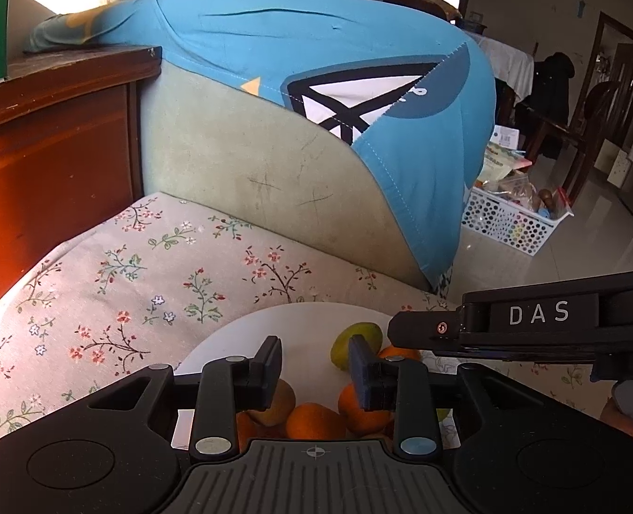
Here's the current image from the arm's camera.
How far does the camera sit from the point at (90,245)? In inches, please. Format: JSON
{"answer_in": 10.6}
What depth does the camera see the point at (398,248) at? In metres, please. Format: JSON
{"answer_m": 0.280}
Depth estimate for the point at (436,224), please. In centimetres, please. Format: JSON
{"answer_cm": 25.9}
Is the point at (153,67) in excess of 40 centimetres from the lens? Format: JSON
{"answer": false}
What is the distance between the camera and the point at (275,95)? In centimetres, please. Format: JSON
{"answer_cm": 24.8}
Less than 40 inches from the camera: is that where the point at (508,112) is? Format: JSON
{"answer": false}
